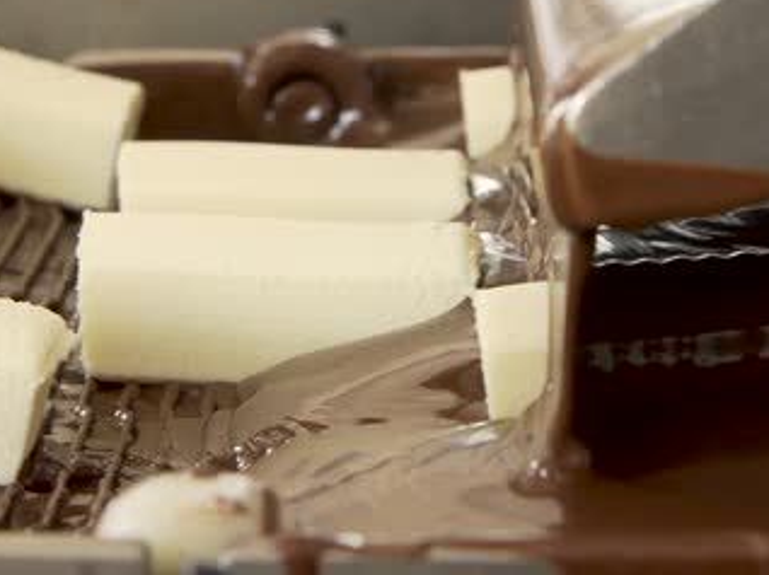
**Is the white nougat stick at (252, 291)'s width under 7 centimetres? Write 1 for yes and 0 for no.**
1

**Longest side of the white nougat stick at (252, 291) — how long, in centimeters? A rough figure will do. Write numbers in words.**
eight centimetres

